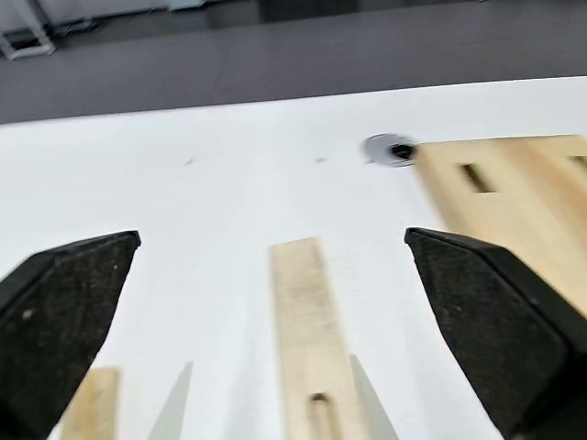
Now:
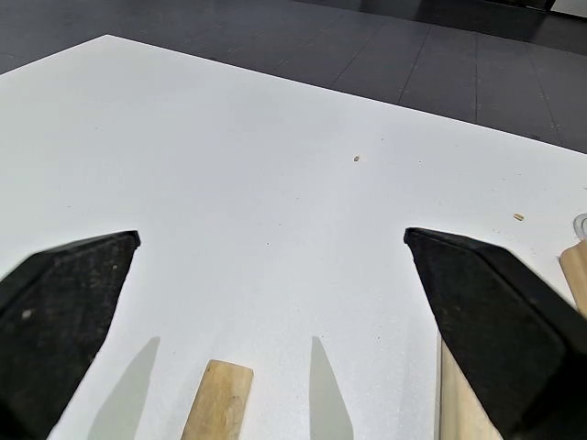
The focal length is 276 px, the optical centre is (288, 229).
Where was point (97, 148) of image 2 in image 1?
out of view
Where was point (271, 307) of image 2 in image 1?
[136, 314]
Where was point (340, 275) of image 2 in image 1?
[195, 261]
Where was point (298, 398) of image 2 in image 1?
[169, 372]
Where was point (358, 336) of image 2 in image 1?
[215, 302]
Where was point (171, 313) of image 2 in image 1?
hidden
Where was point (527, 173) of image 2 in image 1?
[337, 123]
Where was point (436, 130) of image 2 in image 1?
[263, 114]
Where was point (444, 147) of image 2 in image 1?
[271, 125]
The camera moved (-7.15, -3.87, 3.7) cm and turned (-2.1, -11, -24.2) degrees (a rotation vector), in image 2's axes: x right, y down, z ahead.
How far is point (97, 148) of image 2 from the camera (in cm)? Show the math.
Match in image 1: out of view, so can't triangulate
Depth by eye: about 28.4 cm
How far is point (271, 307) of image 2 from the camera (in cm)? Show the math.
Match in image 1: (136, 314)
Lens distortion: small
Corrected for the turn = (136, 314) rotated by (2.1, 11, 24.2) degrees = (182, 244)
Parallax in x = 182 - 271 = -89 px
Pixels from centre = 182 - 288 = -106 px
Depth = (focal length * move right - pixels from centre * move ahead) / parallax = (276 * (-7.15) - (-106) * 3.7) / (-89) = (-1973.4 - (-392.2)) / (-89) = -1581.2 / (-89) = 17.8 cm
